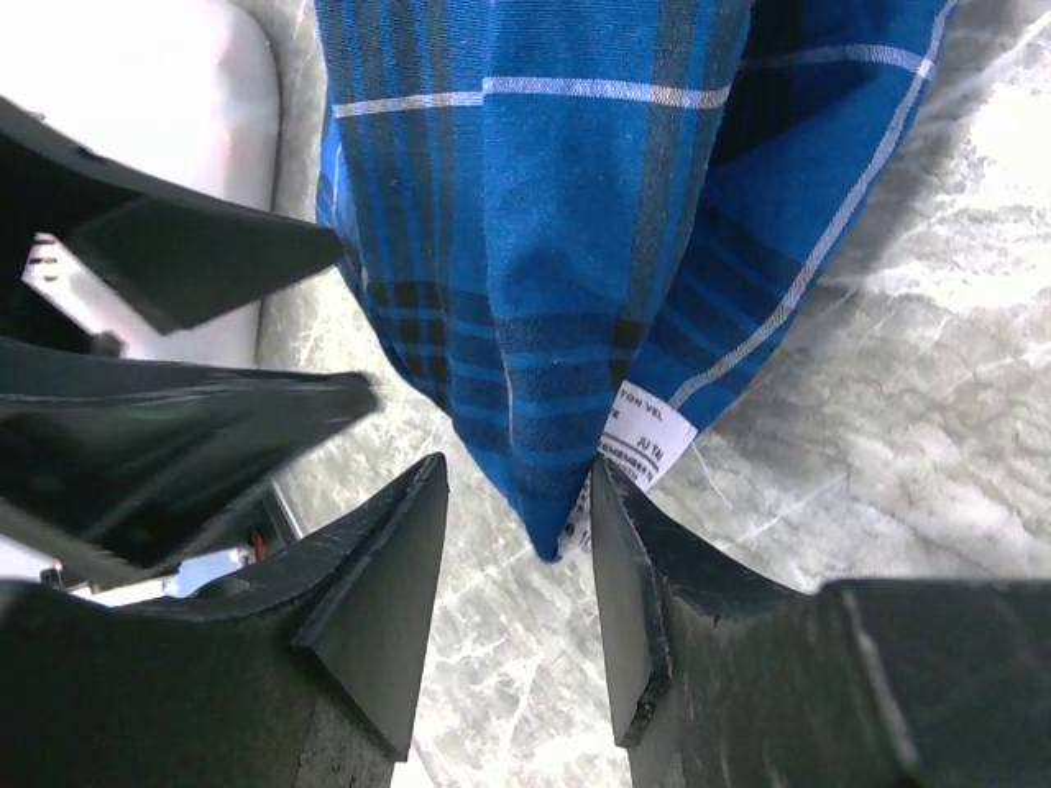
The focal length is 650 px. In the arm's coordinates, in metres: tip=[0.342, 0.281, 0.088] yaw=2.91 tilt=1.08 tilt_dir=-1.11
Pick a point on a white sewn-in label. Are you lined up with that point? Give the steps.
White sewn-in label: pixel (649, 435)
Spot straight below the gripper: (515, 470)
Offset right in the picture ≈ 0.009 m
Offset up in the picture ≈ 0.005 m
Picture right, in the arm's axes = (cos(yaw), sin(yaw)) = (cos(2.91), sin(2.91)) = (-0.973, 0.230)
Picture up, in the arm's axes = (-sin(yaw), cos(yaw)) = (-0.230, -0.973)
Move = offset right * picture right + offset up * picture up = 0.009 * (-0.973, 0.230) + 0.005 * (-0.230, -0.973) = (-0.010, -0.003) m
Goal = tip + move = (0.342, 0.281) + (-0.010, -0.003) = (0.332, 0.278) m
Length of the move = sqrt((-0.010)^2 + (-0.003)^2) = 0.010 m
Lined up (within 0.02 m)? 0.010 < 0.02, so yes
